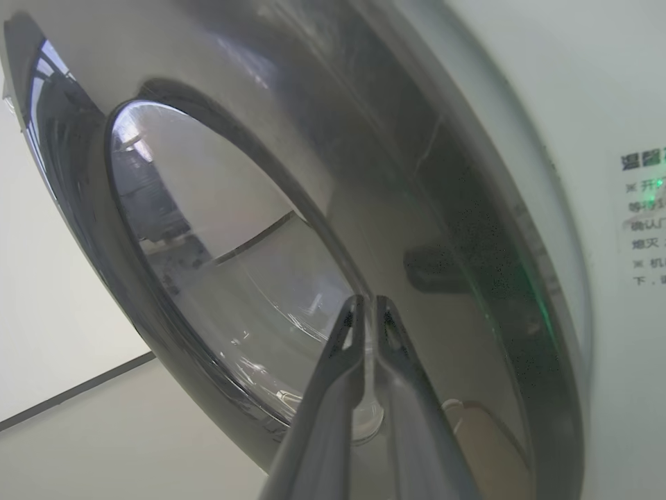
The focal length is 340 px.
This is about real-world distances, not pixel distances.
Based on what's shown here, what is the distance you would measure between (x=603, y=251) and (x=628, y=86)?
0.135 ft

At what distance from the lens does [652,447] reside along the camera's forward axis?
101mm

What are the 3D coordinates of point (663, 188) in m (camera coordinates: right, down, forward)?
(0.080, -0.015, 0.073)

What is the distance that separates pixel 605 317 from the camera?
9.2cm

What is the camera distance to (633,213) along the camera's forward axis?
0.080 m

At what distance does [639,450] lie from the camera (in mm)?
105

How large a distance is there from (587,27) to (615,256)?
58 millimetres

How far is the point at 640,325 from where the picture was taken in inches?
3.49

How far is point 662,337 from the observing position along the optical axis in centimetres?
8.6

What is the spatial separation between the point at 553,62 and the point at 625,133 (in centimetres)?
2.4

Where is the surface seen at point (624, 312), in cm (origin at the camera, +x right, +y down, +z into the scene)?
(8.4, 1.8, 9.0)

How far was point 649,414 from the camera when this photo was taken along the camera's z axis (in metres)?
0.098

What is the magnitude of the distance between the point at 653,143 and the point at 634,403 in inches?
3.28

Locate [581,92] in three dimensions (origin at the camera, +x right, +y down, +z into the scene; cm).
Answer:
(6.0, -3.8, 7.5)

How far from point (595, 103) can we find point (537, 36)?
0.021 meters

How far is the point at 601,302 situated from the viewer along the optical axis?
0.090 m

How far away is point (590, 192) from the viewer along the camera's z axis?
0.082 metres
